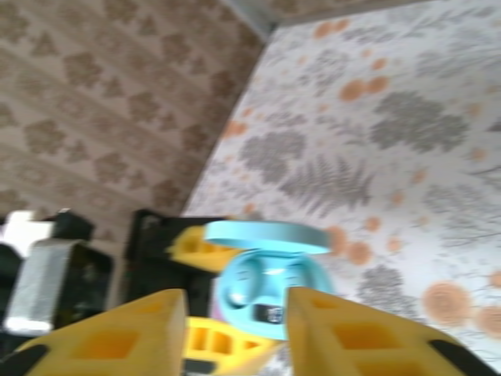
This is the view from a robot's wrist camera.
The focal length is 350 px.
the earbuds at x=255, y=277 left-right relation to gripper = right
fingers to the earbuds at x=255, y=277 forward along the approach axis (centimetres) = 6
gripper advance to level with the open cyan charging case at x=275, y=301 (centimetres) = 5
